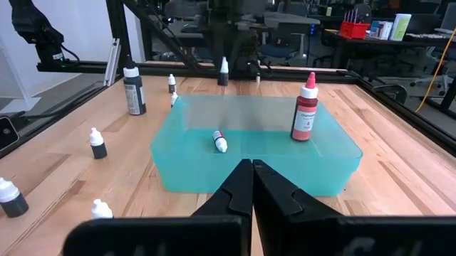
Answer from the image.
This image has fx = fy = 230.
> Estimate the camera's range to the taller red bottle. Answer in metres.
That's 0.381 m.
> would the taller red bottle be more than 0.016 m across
yes
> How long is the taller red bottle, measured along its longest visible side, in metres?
Approximately 0.119 m.
